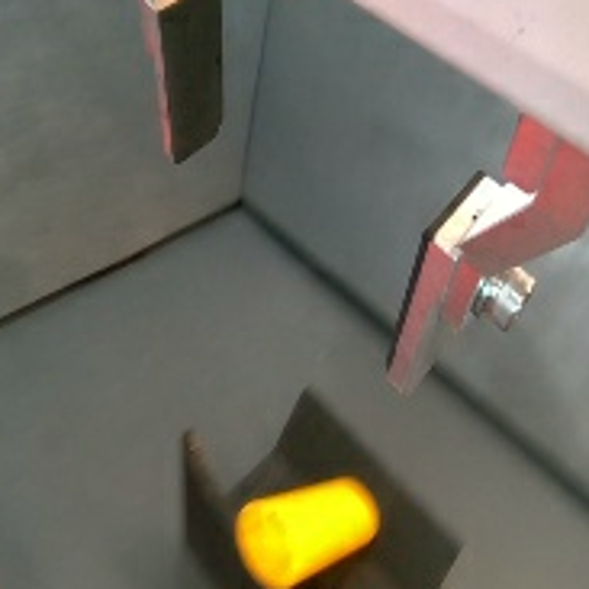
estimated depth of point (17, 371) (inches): 14
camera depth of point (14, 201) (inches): 16
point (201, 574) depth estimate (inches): 11
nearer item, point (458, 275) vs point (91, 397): point (458, 275)
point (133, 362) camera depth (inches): 15
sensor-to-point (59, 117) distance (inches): 17
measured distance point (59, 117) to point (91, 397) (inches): 8
